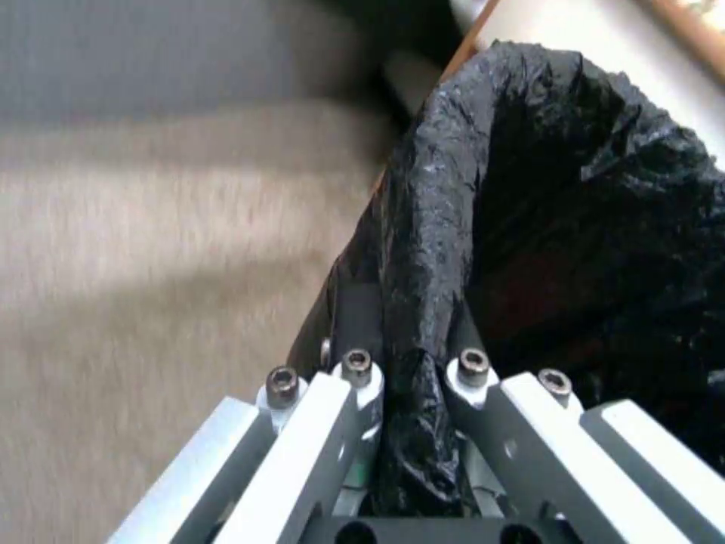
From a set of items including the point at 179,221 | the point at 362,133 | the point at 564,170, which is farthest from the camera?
the point at 362,133

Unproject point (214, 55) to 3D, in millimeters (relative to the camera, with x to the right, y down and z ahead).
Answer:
(-187, -203, 454)

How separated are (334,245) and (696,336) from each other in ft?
1.388

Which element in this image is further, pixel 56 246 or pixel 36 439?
pixel 56 246

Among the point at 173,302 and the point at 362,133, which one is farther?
the point at 362,133

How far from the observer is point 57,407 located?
25.8 centimetres

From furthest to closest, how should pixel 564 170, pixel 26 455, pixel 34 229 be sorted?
pixel 34 229
pixel 26 455
pixel 564 170

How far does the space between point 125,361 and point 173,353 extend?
3.7 centimetres

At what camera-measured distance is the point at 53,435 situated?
0.249m

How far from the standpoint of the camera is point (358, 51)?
737mm

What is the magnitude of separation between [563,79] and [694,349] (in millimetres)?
132

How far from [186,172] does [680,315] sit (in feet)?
1.533

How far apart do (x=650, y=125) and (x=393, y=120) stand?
79.5 cm

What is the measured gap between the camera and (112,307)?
1.029 feet

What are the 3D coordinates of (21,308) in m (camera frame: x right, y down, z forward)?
(-0.258, 0.020, 0.273)

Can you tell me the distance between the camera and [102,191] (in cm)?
36.0

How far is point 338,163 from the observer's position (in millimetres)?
675

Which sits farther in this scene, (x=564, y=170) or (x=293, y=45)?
(x=293, y=45)

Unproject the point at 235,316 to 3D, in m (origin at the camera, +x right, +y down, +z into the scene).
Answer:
(-0.135, 0.034, 0.384)

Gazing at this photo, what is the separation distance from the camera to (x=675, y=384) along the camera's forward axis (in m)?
0.197

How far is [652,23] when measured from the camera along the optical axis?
1.413 ft

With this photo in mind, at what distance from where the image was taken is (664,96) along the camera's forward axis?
0.432 m

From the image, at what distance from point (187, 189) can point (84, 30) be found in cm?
14.3
